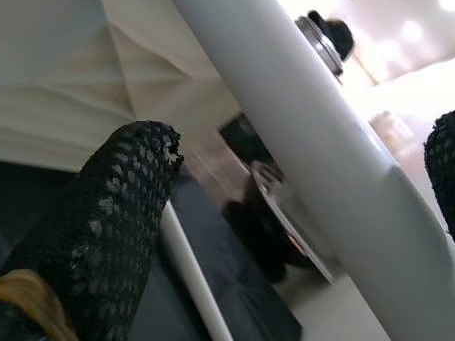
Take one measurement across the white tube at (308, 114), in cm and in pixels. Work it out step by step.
Physical size ≈ 2.5 cm
Edges: (266, 143), (340, 94)
Apparent size = √((340 − 266)² + (143 − 94)²) = 89 px
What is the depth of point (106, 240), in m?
0.063
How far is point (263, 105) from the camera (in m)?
0.116
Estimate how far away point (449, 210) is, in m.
0.088
